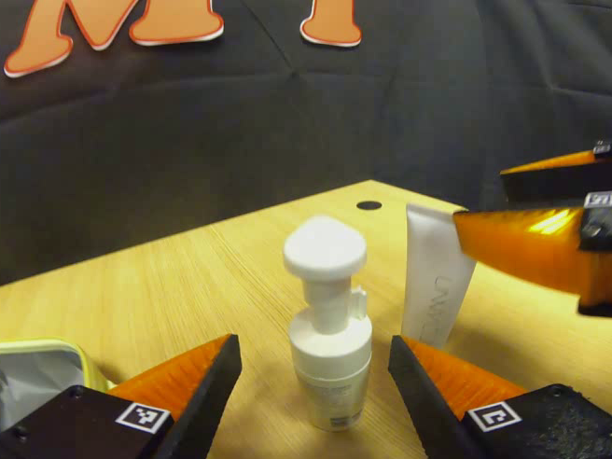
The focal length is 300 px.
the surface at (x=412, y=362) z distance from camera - 4.6 inches
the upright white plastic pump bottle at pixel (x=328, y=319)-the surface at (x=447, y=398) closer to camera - the surface at (x=447, y=398)
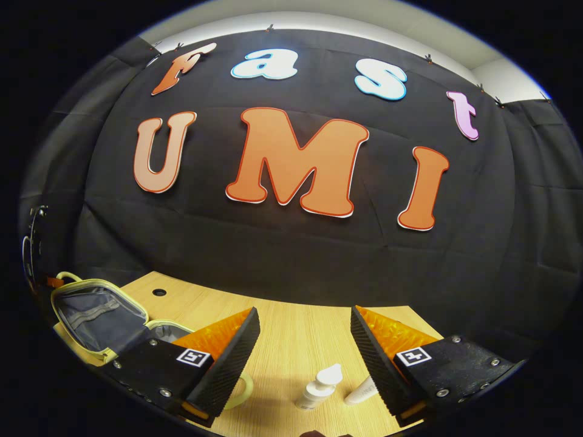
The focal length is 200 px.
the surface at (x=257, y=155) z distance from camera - 19.9 inches
